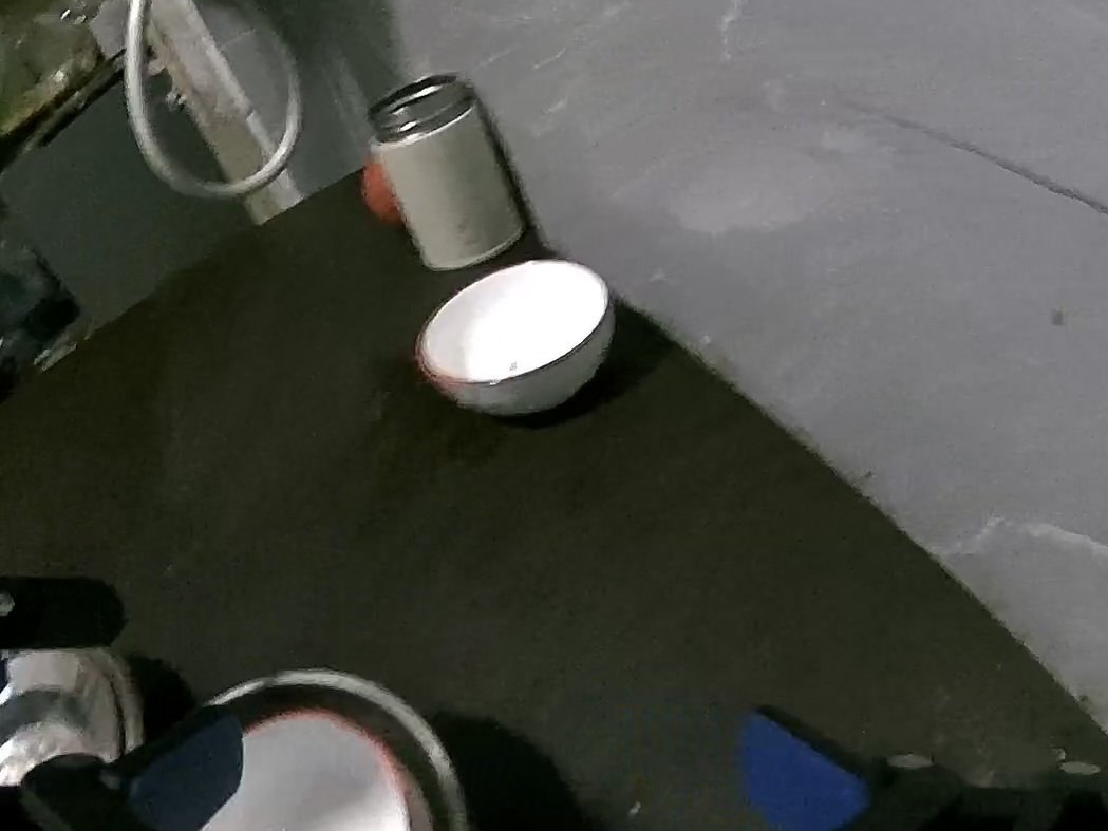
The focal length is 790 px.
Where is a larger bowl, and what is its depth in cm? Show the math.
Pixel: (513, 337)
Edges: (440, 389), (606, 289)
Apparent size = sqrt((606 - 440)**2 + (389 - 289)**2) = 194 px
True size ~ 8.5 cm
Depth = focal length * true size / apparent size = 790 * 8.5 / 194 = 34.6 cm
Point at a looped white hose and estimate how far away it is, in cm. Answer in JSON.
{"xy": [179, 180], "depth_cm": 69.0}
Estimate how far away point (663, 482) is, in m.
0.30
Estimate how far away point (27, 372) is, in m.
1.59
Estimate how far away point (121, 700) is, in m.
0.28
